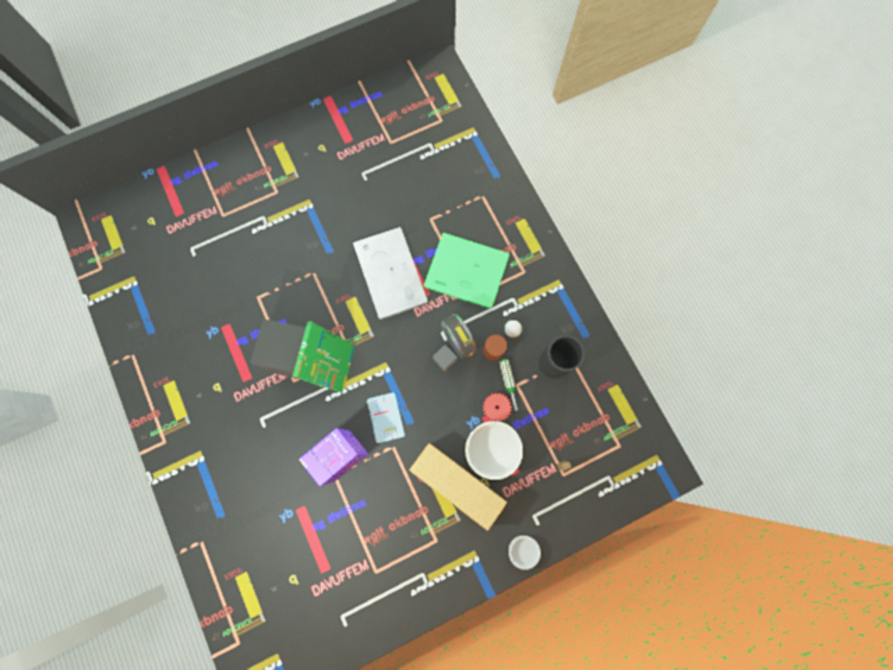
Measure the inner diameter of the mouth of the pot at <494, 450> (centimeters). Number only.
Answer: 10
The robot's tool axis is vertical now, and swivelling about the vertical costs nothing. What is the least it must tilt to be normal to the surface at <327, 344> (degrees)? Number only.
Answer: 71
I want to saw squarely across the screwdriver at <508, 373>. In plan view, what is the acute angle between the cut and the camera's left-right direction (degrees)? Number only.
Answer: 13
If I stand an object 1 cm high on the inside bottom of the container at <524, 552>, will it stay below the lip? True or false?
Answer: True.
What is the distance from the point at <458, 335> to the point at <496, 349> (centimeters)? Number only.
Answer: 8
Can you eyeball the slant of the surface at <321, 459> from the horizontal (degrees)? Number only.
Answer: 0
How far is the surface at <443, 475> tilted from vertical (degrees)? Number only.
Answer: 90
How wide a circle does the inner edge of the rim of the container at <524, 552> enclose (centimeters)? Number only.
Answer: 5
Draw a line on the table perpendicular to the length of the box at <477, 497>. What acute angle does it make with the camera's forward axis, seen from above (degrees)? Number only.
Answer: 36
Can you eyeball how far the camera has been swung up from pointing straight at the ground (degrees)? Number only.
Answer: 12
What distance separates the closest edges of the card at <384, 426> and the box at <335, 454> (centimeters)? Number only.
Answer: 3
